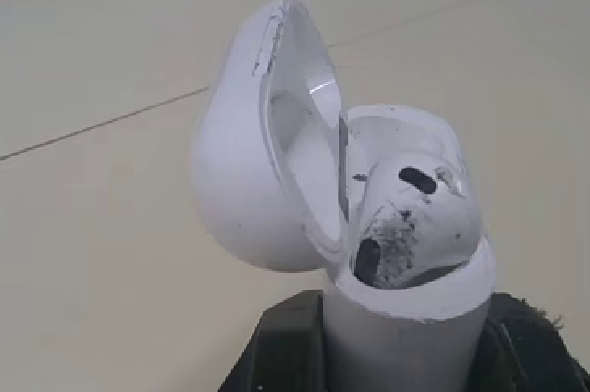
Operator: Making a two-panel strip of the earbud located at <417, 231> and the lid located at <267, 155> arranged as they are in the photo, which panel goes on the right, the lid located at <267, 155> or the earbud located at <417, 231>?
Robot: the earbud
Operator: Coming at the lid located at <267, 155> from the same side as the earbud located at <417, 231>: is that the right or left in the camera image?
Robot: right
